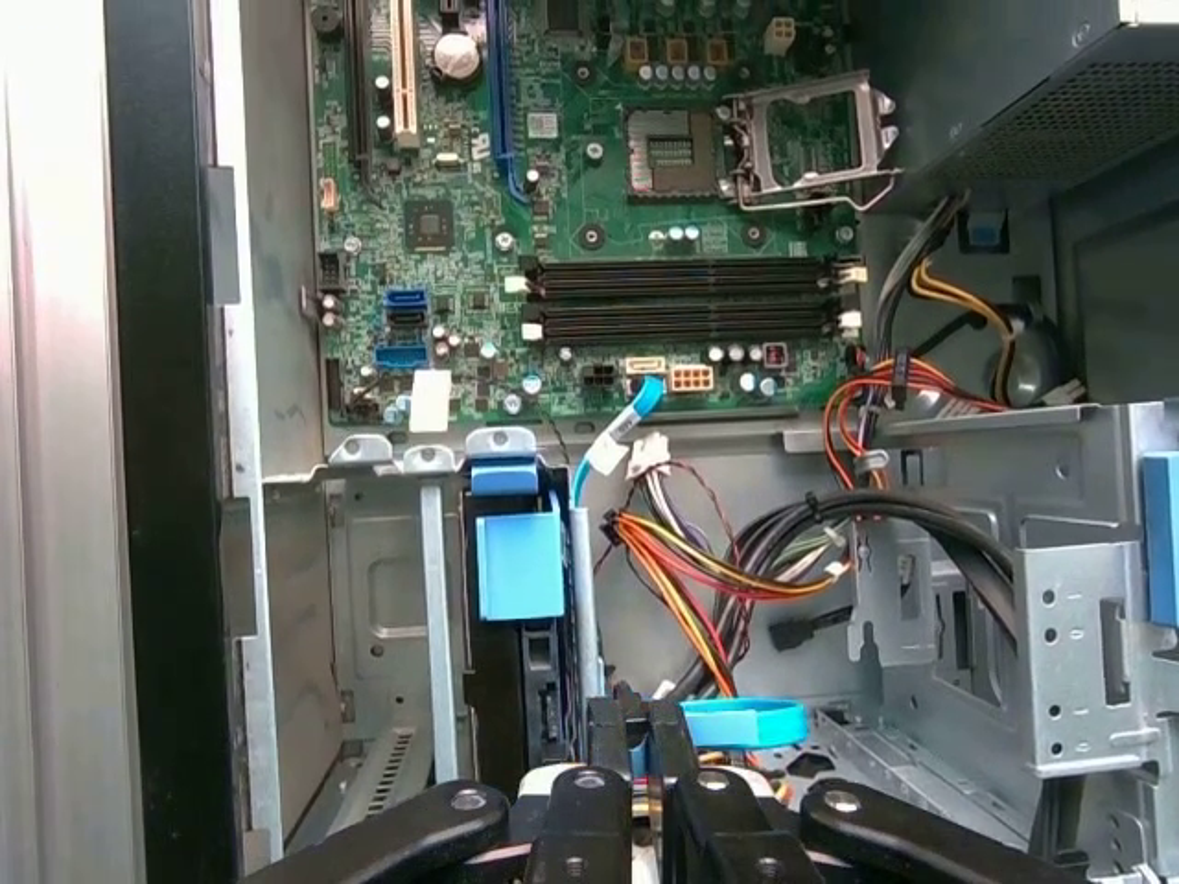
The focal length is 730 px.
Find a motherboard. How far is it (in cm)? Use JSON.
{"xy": [546, 174], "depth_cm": 32.7}
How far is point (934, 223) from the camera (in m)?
0.330
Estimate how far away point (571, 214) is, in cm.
32.8
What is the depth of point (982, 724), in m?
0.267
